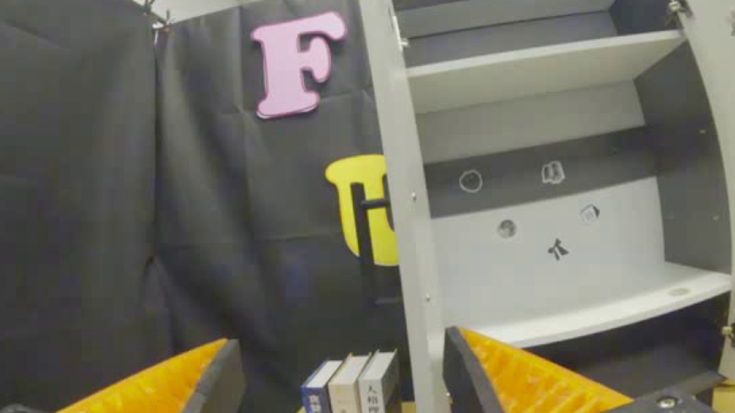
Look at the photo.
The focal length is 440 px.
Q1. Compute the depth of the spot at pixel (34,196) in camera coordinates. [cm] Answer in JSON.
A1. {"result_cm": 72.7}

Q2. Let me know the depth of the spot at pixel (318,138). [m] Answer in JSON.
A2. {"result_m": 1.118}

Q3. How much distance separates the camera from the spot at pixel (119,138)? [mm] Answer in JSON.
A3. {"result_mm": 1015}

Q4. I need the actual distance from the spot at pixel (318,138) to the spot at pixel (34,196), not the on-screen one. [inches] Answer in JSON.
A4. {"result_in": 28.7}

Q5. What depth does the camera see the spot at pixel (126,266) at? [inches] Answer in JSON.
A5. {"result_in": 38.0}

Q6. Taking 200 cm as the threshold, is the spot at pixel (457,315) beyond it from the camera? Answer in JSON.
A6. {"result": false}

